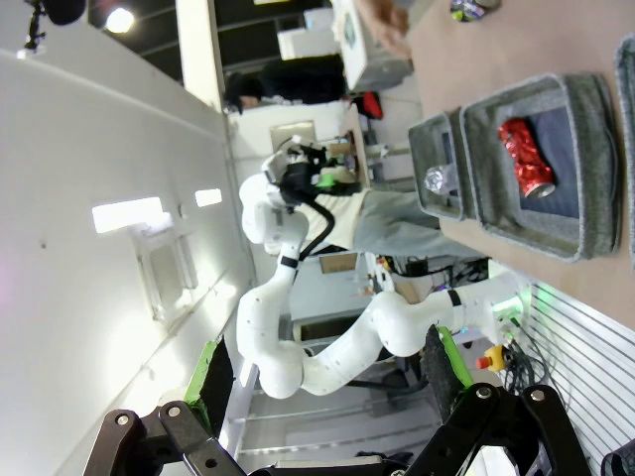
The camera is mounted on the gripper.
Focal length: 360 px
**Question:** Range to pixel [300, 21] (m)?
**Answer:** The camera is 5.46m from pixel [300, 21].

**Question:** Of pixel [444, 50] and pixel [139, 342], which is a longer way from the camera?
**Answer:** Pixel [139, 342].

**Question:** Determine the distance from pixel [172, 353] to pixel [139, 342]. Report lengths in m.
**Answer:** About 0.46m apart.

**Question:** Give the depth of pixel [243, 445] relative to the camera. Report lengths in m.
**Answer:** Roughly 3.46m from the viewpoint.

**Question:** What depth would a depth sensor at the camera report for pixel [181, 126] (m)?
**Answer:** Around 3.89m.

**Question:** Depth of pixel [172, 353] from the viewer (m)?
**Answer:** That's 2.72m.

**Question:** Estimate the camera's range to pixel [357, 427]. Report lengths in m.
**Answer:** I'd say 3.67m.

